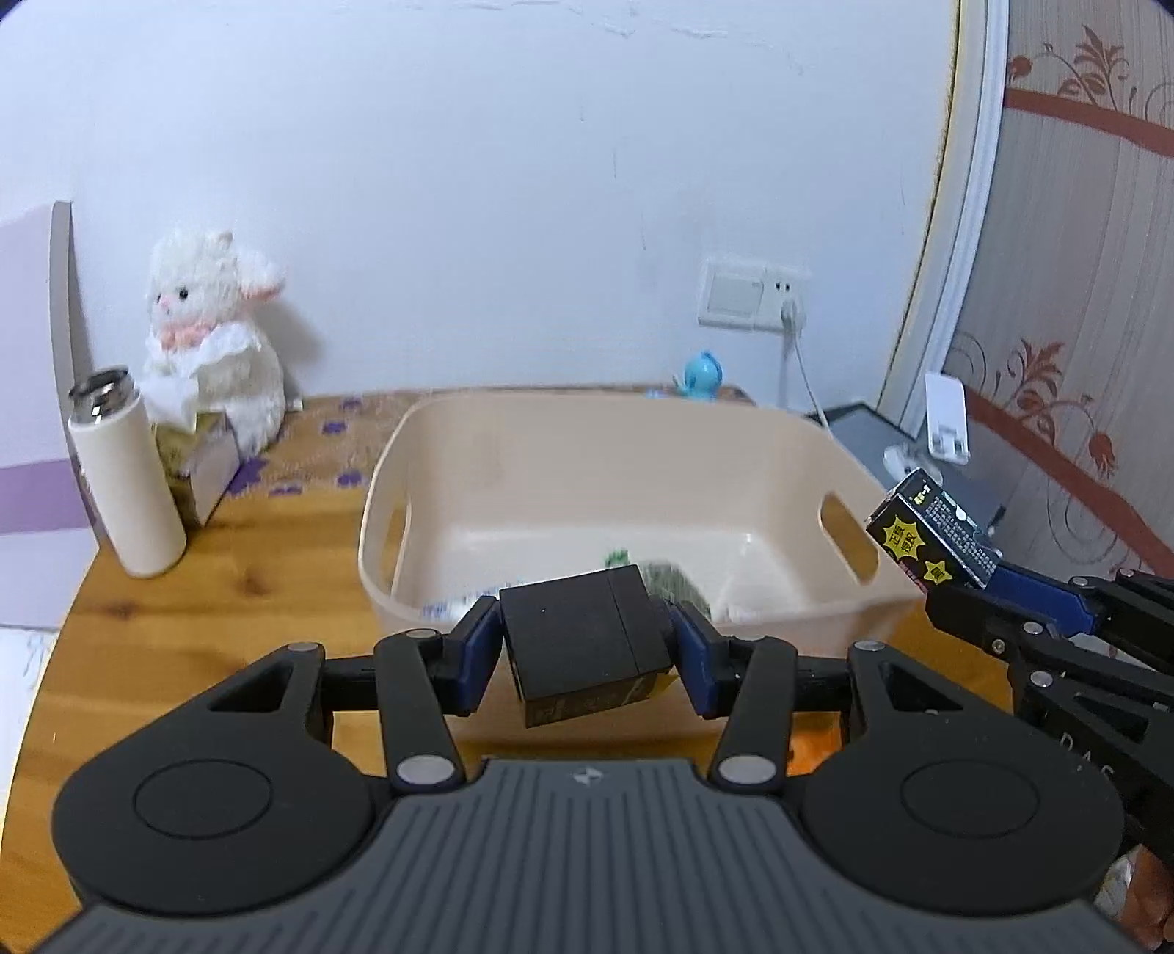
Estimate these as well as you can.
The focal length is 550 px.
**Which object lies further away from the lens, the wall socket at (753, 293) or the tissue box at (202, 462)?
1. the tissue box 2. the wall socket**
2

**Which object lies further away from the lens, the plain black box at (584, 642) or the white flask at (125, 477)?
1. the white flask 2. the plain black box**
1

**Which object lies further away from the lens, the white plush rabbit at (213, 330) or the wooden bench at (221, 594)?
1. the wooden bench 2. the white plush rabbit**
2

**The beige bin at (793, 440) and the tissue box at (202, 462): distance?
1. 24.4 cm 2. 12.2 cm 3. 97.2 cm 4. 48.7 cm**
4

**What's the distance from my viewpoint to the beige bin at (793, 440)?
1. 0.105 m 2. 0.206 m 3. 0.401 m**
3

